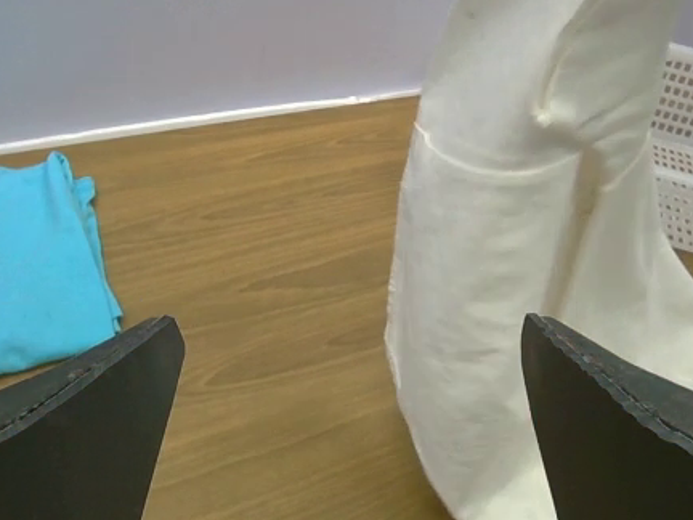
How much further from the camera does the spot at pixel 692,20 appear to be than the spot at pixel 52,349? 0.428 m
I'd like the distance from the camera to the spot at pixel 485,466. 0.344 m
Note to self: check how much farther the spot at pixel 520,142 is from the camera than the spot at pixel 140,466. 0.113 m
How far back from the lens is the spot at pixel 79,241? 0.506 m
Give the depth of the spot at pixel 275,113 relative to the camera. 0.696 m
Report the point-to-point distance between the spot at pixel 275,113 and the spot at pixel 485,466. 0.473 m
